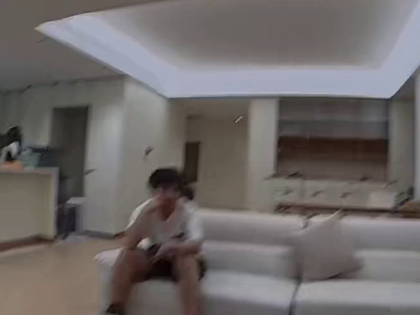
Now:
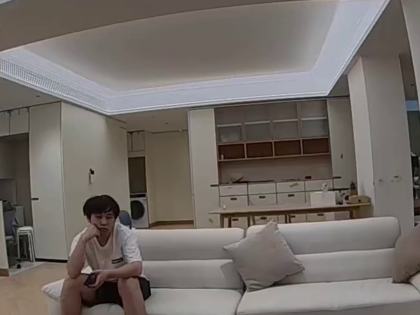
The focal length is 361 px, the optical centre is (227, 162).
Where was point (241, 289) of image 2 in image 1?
[297, 279]
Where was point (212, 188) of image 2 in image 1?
[266, 179]
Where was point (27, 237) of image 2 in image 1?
[75, 209]
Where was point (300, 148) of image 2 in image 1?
[358, 148]
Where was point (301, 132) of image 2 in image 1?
[362, 132]
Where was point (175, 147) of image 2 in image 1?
[232, 137]
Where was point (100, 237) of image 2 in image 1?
[164, 209]
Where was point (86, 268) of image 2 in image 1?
[145, 241]
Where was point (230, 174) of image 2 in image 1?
[286, 168]
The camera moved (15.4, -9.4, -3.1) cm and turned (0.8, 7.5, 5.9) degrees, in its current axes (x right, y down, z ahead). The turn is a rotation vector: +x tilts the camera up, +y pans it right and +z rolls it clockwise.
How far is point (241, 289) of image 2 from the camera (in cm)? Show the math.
Same point in image 1: (297, 279)
Lens distortion: too large to triangulate
Depth by eye ≈ 245.6 cm
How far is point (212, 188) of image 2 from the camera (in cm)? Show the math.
Same point in image 1: (266, 179)
Lens distortion: small
Without the rotation = (266, 179) rotated by (-0.8, -7.5, -5.9) degrees = (220, 182)
Disparity in x = 220 - 212 = 8 px, too small to triangulate
Depth by eye ≈ 584.6 cm
